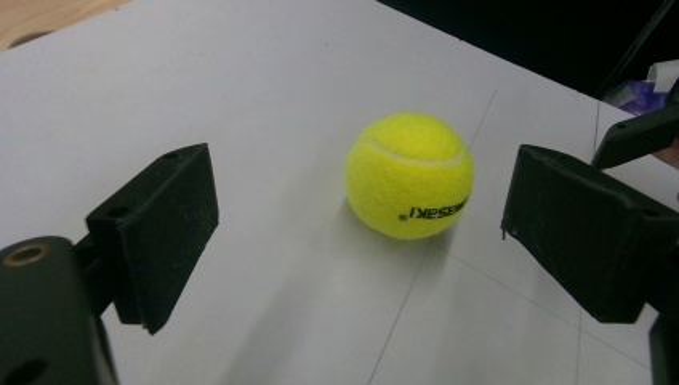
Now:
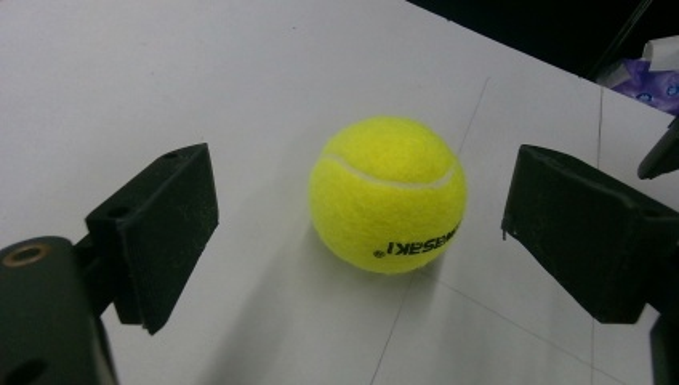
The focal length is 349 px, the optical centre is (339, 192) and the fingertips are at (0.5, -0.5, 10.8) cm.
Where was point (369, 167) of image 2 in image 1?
[397, 148]
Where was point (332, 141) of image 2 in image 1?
[365, 131]
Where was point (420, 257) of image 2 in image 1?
[435, 223]
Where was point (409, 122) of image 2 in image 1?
[428, 116]
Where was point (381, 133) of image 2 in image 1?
[406, 124]
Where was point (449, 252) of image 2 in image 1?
[458, 231]
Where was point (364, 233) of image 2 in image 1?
[392, 199]
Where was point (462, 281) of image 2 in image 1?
[470, 254]
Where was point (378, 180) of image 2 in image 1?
[404, 158]
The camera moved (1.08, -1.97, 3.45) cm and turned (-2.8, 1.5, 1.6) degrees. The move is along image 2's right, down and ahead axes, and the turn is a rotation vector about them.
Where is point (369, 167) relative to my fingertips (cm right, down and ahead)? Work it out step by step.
Same point in image 1: (397, 148)
Lens distortion: small
Corrected for the turn = (397, 148) rotated by (2.8, -1.5, -1.6) degrees = (387, 129)
Parallax in y = 129 - 167 = -38 px
Pixels from centre = 129 - 192 = -63 px
Depth = (focal length × move down - pixels from centre × move ahead) / parallax = (349 × (-1.97) - (-63) × 3.45) / (-38) = (-687.53 - (-217.35)) / (-38) = -470.18 / (-38) = 12.4 cm
Right of the camera = (x - centre x) × depth / focal length = (369 - 339) × 12.4 / 349 = 1.1 cm
Down from the camera = (y - centre y) × depth / focal length = (167 - 192) × 12.4 / 349 = -0.9 cm
Offset = (right, down, depth) - fingertips = (1.1, -0.9, 12.4) - (0.5, -0.5, 10.8) = (0.6, -0.4, 1.6) cm
If I closed now, would that point be between the fingertips? no
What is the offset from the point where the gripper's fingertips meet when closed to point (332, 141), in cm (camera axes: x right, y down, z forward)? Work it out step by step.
Same point in image 1: (365, 131)
Lens distortion: small
Corrected for the turn = (365, 131) rotated by (2.8, -1.5, -1.6) degrees = (354, 113)
Parallax in y = 113 - 141 = -28 px
Pixels from centre = 113 - 192 = -79 px
Depth = (focal length × move down - pixels from centre × move ahead) / parallax = (349 × (-1.97) - (-79) × 3.45) / (-28) = (-687.53 - (-272.55)) / (-28) = -414.98 / (-28) = 14.8 cm
Right of the camera = (x - centre x) × depth / focal length = (332 - 339) × 14.8 / 349 = -0.3 cm
Down from the camera = (y - centre y) × depth / focal length = (141 - 192) × 14.8 / 349 = -2.2 cm
Offset = (right, down, depth) - fingertips = (-0.3, -2.2, 14.8) - (0.5, -0.5, 10.8) = (-0.8, -1.7, 4.0) cm
If I closed now, would that point be between the fingertips? no
